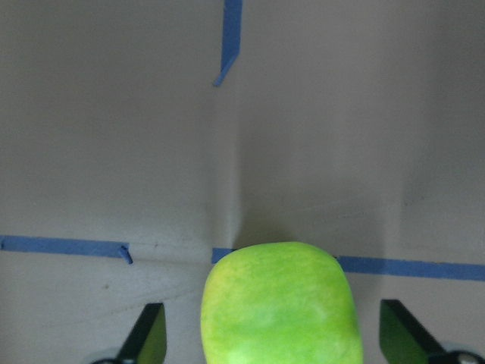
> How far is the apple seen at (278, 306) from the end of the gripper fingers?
0.3 in
